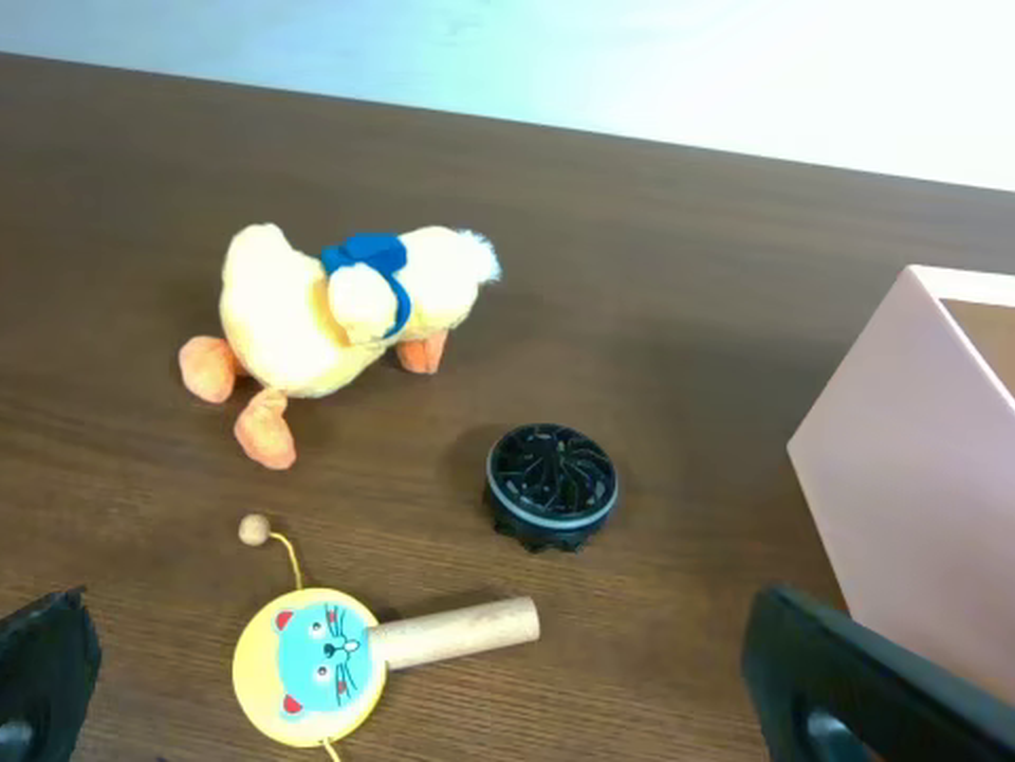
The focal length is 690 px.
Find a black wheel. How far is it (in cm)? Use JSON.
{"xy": [552, 481], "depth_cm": 26.9}
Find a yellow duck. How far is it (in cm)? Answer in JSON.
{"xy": [328, 320], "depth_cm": 28.1}
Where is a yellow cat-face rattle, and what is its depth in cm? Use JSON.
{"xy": [311, 657], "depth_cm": 22.0}
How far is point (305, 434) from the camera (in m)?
0.31
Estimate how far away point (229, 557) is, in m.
0.26
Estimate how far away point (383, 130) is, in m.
0.55
